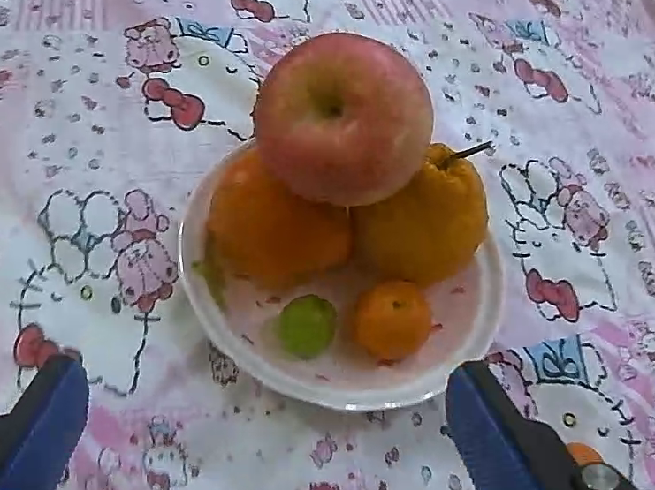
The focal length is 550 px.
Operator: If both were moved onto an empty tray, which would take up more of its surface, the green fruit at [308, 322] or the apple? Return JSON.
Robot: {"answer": "the apple"}
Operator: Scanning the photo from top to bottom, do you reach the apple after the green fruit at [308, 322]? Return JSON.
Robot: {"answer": "no"}
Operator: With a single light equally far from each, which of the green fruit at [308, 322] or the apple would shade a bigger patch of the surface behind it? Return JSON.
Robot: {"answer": "the apple"}
